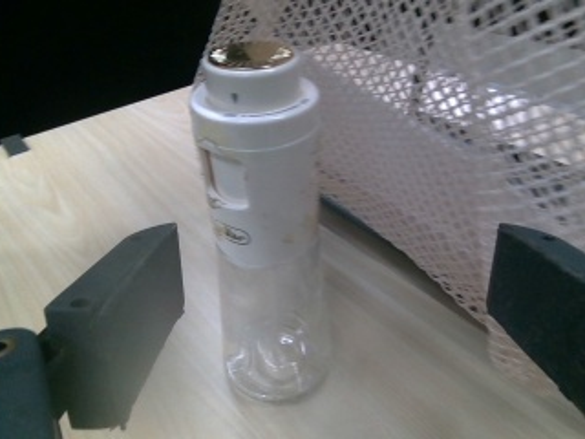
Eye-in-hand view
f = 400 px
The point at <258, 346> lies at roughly 21.5 centimetres from the camera.
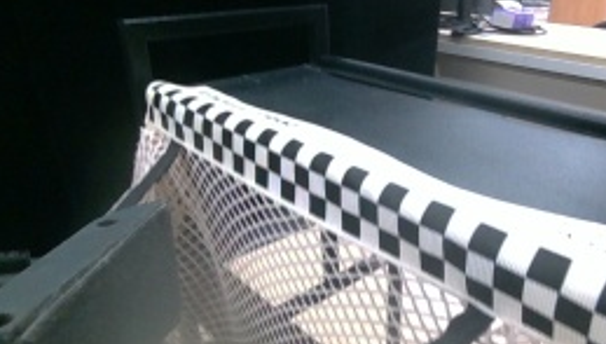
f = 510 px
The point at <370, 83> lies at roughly 29.9 centimetres from the camera.
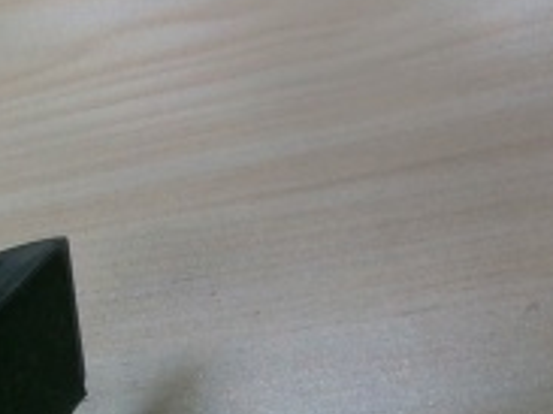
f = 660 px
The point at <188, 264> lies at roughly 12.2 centimetres from the camera.
